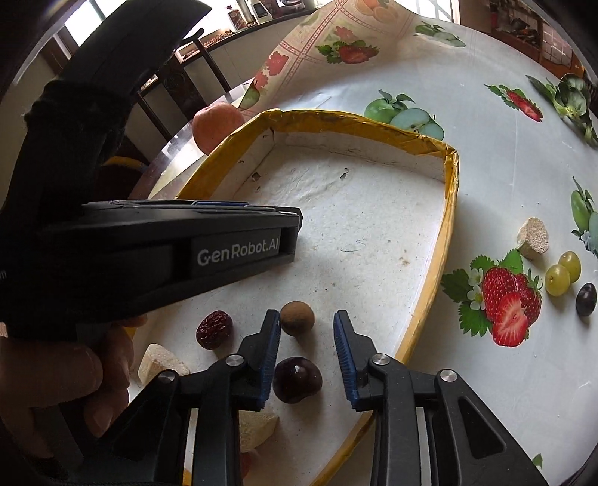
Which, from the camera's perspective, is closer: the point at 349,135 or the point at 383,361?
the point at 383,361

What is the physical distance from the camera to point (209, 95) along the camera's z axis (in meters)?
0.837

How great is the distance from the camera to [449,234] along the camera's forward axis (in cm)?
10.1

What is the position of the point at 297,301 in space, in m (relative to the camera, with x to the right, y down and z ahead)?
(-0.005, 0.027, 0.137)

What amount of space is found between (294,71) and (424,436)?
42.6 cm

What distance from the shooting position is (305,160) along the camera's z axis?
0.205 meters

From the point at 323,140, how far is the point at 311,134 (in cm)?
1.2

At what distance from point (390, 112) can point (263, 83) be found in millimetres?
190

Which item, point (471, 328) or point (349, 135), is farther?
point (349, 135)

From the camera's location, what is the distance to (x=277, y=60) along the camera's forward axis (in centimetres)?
24.1

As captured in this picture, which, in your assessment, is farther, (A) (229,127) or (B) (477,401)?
(A) (229,127)

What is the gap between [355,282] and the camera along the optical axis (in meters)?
0.147

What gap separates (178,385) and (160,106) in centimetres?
116.1

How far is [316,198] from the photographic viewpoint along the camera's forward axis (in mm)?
185

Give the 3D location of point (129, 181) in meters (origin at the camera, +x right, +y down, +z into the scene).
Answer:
(-0.902, -0.388, 0.882)

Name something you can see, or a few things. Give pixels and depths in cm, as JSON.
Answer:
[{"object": "tray", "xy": [450, 209], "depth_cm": 10.8}, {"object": "red date", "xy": [213, 329], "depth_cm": 14.0}, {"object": "small brown round fruit", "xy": [296, 318], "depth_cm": 12.5}, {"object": "dark cherry", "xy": [296, 379], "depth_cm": 10.9}]

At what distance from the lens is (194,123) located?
8.90 inches

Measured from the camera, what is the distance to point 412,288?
133 mm
